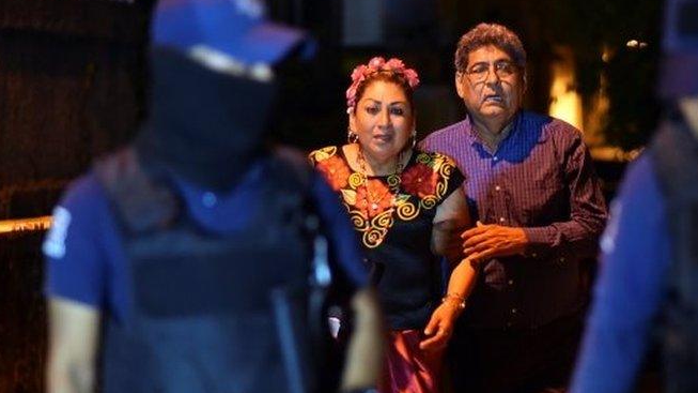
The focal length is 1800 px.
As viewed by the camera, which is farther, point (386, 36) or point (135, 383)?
point (386, 36)

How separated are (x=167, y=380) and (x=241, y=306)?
0.71ft

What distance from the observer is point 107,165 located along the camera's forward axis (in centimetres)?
386

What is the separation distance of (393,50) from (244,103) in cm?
1359

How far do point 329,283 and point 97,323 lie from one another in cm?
53

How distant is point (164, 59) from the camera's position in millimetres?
3797

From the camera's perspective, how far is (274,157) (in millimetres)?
3932

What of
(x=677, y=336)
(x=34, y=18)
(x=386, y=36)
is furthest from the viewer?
(x=386, y=36)

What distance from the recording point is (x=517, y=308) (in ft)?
22.0

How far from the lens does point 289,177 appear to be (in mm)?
3905

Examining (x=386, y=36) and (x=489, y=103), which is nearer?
(x=489, y=103)

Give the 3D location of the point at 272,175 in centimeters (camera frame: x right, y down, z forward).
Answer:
(-17, -5, 388)

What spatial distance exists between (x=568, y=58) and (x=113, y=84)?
7.51 meters

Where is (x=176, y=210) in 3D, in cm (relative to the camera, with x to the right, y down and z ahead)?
(-36, 3, 377)

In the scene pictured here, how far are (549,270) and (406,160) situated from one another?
29.4 inches

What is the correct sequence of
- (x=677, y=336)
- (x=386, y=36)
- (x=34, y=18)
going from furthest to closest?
1. (x=386, y=36)
2. (x=34, y=18)
3. (x=677, y=336)

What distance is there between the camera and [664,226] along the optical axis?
3575mm

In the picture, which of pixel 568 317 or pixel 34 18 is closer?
pixel 568 317

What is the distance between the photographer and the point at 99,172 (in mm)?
3832

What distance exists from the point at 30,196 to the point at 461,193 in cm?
383

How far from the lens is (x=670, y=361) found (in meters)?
3.58

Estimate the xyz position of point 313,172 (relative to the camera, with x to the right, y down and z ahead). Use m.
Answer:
(-0.08, -0.05, 4.03)

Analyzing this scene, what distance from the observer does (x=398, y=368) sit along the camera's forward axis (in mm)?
6200
